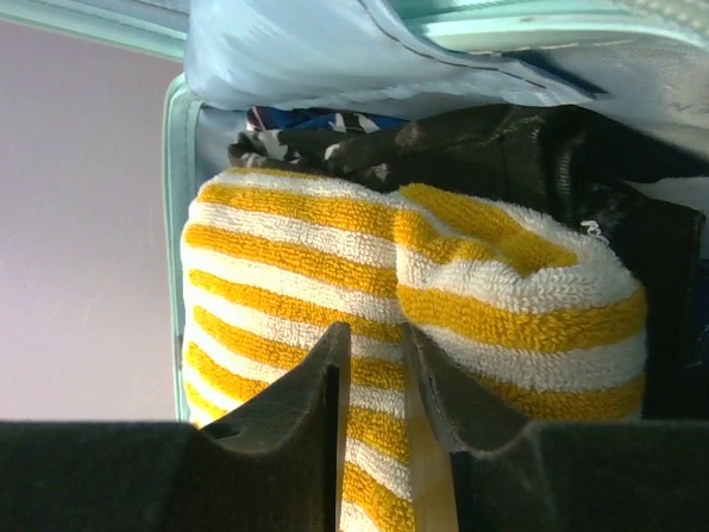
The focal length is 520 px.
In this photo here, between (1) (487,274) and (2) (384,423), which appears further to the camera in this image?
(2) (384,423)

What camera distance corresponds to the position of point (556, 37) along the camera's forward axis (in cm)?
7.1

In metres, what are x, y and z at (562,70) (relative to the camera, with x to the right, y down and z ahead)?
(0.040, -0.038, 0.098)

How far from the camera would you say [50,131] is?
1.702 ft

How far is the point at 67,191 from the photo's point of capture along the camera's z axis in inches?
21.24

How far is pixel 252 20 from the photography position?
0.431 ft

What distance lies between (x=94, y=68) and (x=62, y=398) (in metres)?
0.362

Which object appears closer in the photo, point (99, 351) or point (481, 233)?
point (481, 233)

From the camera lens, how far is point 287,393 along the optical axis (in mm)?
91

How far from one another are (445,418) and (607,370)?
0.049 m

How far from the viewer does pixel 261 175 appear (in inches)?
7.84

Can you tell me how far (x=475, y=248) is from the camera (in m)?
0.126

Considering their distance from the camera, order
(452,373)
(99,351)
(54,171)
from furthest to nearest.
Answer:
1. (99,351)
2. (54,171)
3. (452,373)

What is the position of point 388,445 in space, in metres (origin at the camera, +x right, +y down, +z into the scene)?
(0.009, 0.049, 0.140)

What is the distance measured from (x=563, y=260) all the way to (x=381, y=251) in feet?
0.173

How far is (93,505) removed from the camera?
1.25 inches

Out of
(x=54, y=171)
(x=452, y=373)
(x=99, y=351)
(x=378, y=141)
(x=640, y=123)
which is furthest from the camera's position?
(x=99, y=351)

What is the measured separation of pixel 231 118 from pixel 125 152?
237 millimetres

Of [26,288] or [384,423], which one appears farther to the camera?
[26,288]

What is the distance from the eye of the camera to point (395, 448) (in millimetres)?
139

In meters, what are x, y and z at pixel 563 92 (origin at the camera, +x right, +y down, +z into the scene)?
(0.045, -0.037, 0.109)

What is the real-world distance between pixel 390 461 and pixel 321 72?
0.347 ft

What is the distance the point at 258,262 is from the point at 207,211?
0.039 meters
